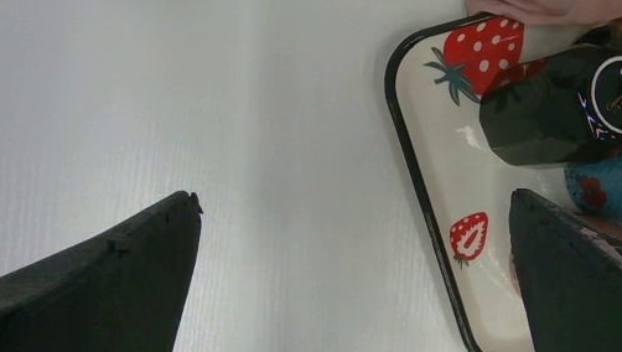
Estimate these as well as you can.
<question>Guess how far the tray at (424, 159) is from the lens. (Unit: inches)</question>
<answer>15.6 inches, roughly.</answer>
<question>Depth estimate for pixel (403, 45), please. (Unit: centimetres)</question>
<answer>38.2 centimetres.</answer>
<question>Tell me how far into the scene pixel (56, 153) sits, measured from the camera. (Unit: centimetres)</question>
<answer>It's roughly 37.4 centimetres from the lens.</answer>
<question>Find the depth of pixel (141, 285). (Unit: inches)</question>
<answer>Estimated at 4.5 inches.</answer>
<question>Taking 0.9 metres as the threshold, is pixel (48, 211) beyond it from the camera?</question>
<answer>No.</answer>
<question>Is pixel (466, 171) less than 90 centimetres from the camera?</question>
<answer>Yes.</answer>
